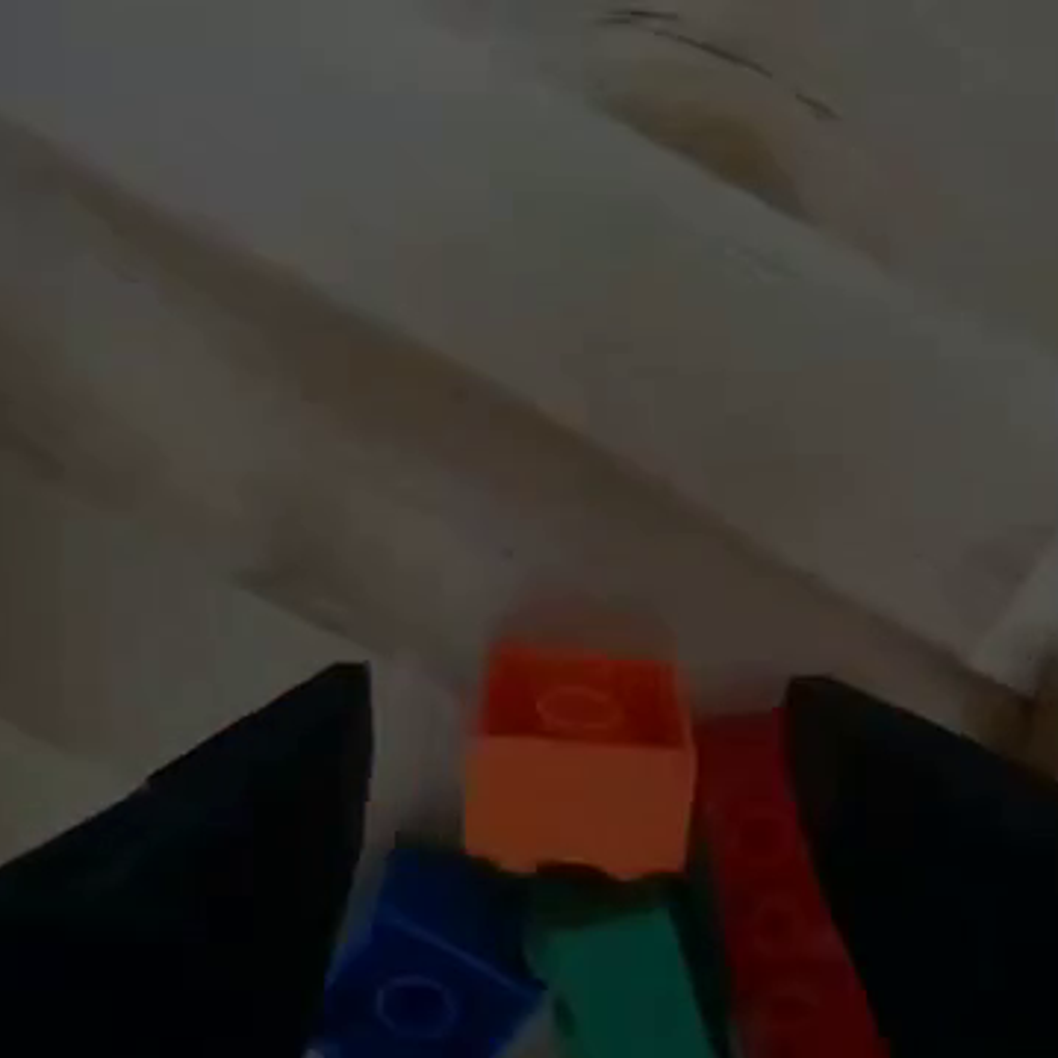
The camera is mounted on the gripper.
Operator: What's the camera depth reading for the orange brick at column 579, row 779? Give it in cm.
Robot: 13.2 centimeters
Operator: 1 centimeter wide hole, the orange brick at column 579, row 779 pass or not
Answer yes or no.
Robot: no
